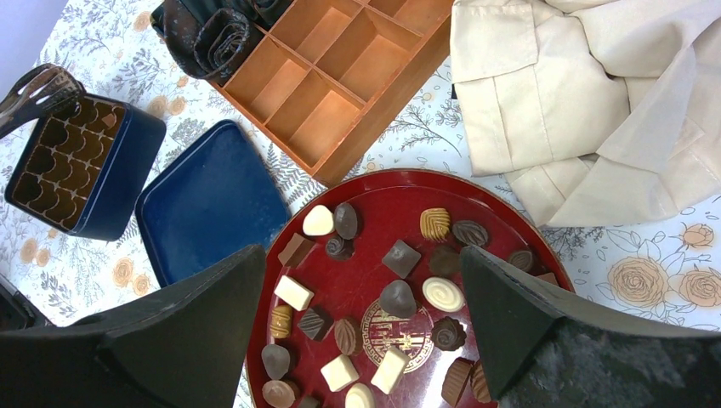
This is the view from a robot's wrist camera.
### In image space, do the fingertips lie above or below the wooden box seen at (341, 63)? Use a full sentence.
In the camera image, the fingertips are below the wooden box seen at (341, 63).

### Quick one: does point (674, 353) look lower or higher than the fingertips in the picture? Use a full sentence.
Point (674, 353) is lower in the picture.

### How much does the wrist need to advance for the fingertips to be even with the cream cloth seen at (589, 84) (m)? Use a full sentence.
The forward offset of the cream cloth seen at (589, 84) from the gripper's fingertips along the approach axis is 0.177m.

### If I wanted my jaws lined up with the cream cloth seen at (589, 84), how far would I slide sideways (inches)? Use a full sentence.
The off-center distance of the cream cloth seen at (589, 84) from the gripper centerline is 7.0in to the right.

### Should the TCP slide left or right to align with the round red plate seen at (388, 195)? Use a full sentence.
With the gripper as reference, the round red plate seen at (388, 195) sits to the right.

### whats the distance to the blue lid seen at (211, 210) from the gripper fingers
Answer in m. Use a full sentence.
Right now, the blue lid seen at (211, 210) is 0.354m from the gripper tips.

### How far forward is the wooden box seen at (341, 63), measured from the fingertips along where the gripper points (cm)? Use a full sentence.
Measured along the approach axis, the fingertips are short of the wooden box seen at (341, 63) by 30.7cm.

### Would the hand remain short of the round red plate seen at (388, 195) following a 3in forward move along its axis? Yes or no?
Yes.

